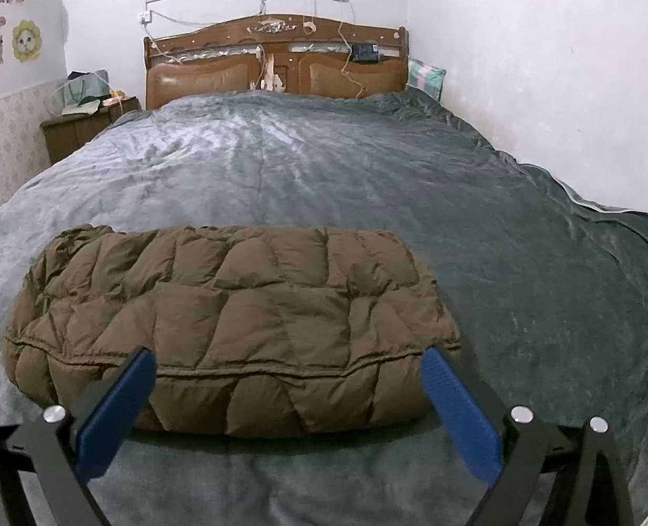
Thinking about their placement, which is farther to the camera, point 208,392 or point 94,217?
point 94,217

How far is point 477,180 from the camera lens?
2.768 feet

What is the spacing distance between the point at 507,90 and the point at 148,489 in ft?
5.198

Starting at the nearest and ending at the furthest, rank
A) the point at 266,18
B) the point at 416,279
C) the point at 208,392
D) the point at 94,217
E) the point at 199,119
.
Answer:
1. the point at 208,392
2. the point at 416,279
3. the point at 94,217
4. the point at 199,119
5. the point at 266,18

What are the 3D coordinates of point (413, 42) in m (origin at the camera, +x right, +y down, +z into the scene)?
(0.679, -1.529, 1.808)

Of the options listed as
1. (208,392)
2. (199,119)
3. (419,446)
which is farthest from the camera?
(199,119)

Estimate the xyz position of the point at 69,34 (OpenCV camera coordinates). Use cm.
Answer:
(-195.7, -180.7, 141.3)

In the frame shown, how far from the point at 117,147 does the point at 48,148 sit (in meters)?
1.486

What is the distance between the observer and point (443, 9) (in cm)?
133.8

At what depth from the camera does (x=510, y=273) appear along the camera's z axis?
0.498 m

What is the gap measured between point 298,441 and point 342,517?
85 mm

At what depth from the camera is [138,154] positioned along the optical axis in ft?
2.980

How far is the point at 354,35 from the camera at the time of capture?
184.0 centimetres

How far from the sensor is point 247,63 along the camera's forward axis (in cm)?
181.9

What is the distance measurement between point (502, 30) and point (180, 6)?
206.2 centimetres

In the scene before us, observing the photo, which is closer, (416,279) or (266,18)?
(416,279)

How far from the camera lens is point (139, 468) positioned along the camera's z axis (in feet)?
0.681

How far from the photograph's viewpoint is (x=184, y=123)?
1.304m

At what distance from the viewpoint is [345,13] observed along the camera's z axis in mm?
1766

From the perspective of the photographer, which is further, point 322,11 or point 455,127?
point 322,11

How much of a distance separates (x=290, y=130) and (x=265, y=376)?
113.5 centimetres

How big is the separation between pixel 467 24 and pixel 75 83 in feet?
8.866

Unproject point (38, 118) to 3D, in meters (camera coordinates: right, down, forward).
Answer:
(-2.086, -1.060, 1.465)
